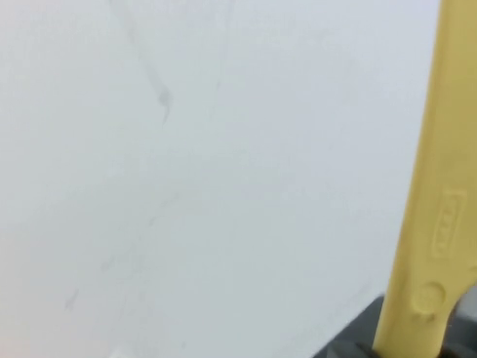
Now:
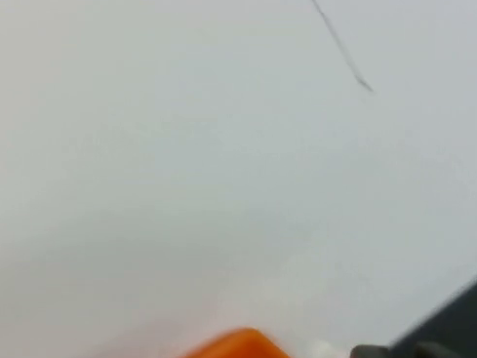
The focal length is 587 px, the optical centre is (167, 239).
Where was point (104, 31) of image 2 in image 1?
out of view
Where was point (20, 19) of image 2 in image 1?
out of view
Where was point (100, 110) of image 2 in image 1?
out of view
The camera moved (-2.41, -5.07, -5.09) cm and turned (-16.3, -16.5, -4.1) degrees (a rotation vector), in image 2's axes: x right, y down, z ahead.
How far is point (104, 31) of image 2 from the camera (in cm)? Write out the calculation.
Same point in image 1: out of view, so can't triangulate
Estimated depth ≈ 26.7 cm
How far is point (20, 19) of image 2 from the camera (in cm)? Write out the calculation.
Same point in image 1: out of view, so can't triangulate
Estimated depth ≈ 24.6 cm
